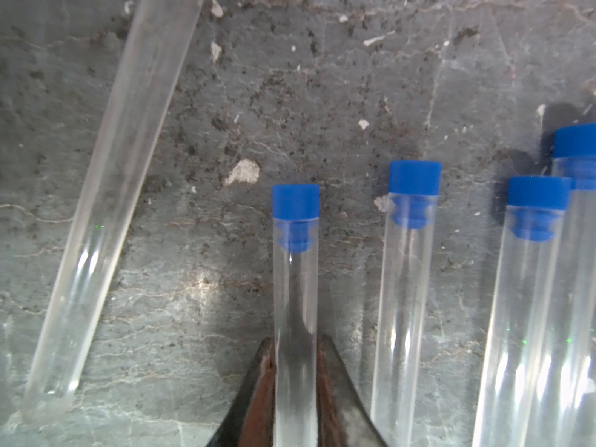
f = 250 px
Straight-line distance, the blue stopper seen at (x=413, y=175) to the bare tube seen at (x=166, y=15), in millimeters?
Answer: 94mm
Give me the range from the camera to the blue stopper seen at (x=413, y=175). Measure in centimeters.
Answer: 8.0cm
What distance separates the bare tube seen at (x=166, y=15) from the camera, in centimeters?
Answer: 8.3cm
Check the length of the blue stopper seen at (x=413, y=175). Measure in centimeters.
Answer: 1.6cm
